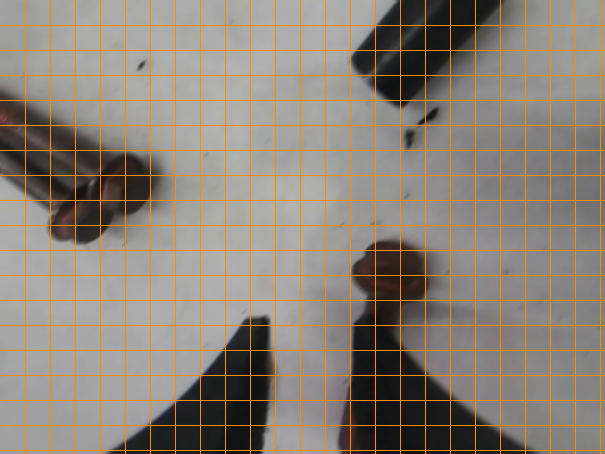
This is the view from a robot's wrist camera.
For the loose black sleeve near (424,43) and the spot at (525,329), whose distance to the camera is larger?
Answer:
spot at (525,329)
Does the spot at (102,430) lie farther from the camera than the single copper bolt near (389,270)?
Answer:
Yep
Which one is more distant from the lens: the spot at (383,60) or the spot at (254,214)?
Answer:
spot at (254,214)
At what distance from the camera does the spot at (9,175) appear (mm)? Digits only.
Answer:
155
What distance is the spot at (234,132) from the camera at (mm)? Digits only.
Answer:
139
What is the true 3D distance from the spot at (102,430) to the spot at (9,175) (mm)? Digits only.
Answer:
113
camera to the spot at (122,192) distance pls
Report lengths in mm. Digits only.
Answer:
140
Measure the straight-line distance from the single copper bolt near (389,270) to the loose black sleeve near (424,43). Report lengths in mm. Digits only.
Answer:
56
